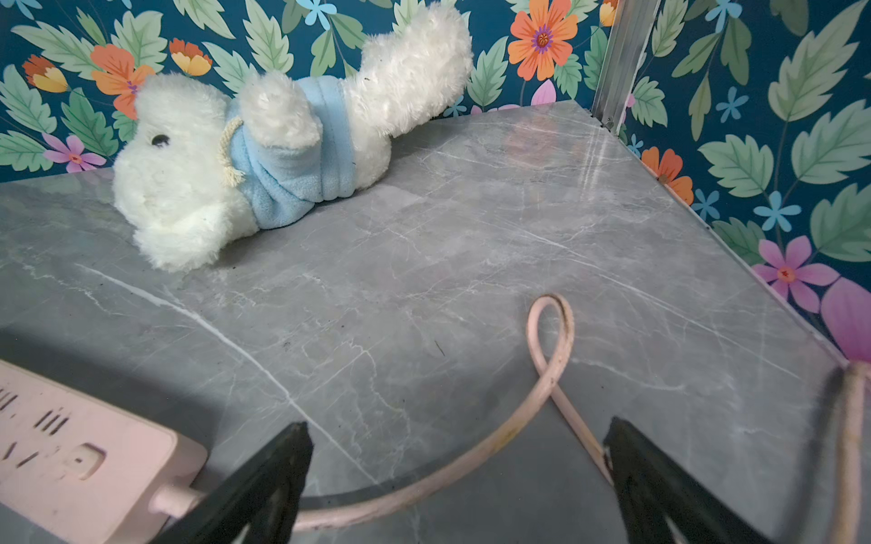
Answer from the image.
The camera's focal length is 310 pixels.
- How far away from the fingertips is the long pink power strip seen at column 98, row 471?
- 7.1 in
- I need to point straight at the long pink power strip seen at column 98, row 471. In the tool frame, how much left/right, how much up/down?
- 6.6 in left and 2.4 in down
